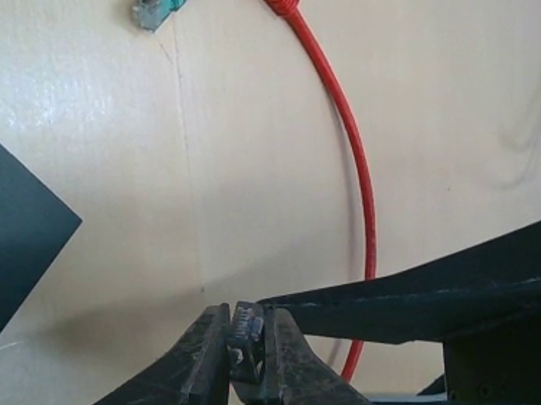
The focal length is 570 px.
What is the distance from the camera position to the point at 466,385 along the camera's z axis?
18.3 cm

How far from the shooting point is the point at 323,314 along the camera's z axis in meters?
0.165

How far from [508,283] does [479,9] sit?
0.360m

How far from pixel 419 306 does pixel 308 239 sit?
125mm

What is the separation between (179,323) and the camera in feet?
0.712

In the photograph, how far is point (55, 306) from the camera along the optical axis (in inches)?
7.02

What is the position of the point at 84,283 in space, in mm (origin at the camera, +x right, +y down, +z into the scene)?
(-62, 27, 186)

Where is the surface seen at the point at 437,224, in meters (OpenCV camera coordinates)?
(0.116, 0.015, 0.393)

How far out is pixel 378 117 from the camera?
332 mm

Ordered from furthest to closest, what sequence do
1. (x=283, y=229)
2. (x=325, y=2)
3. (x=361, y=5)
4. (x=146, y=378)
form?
(x=361, y=5) > (x=325, y=2) > (x=283, y=229) > (x=146, y=378)

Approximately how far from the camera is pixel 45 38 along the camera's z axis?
17.9cm

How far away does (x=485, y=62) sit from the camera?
0.458m

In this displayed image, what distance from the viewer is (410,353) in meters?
0.362

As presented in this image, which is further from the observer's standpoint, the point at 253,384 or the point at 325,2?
the point at 325,2

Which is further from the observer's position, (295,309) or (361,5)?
(361,5)

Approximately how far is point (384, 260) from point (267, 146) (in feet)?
0.398

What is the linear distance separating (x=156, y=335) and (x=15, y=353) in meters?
0.054
